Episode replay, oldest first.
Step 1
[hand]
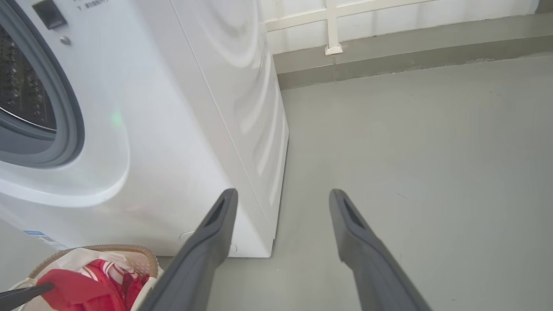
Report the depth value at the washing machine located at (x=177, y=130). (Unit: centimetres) 23.4 centimeters
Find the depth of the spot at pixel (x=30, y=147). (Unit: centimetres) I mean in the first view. 33.2 centimeters
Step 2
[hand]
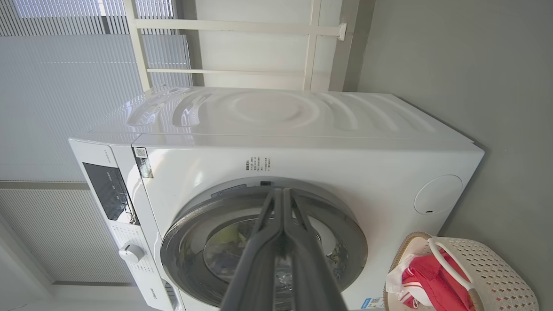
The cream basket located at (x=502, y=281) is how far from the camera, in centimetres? 31.3 centimeters
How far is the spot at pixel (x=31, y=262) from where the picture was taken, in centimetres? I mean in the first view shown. 58.9 centimeters
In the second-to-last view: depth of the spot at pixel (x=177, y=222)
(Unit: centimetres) 36.5 centimeters
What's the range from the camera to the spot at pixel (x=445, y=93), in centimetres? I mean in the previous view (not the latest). 72.2 centimeters
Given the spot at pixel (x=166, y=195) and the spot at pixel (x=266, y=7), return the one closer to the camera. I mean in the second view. the spot at pixel (x=166, y=195)
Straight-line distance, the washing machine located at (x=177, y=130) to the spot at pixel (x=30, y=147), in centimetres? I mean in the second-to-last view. 29.2 centimeters
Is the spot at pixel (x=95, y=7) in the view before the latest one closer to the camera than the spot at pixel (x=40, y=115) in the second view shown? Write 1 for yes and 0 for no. 1
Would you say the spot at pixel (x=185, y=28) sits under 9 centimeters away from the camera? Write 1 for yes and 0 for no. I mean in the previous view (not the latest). 0
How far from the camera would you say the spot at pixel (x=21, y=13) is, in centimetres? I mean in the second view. 94.3 centimeters
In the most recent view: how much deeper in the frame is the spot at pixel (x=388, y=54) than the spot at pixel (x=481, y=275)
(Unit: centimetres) 48.4 centimeters
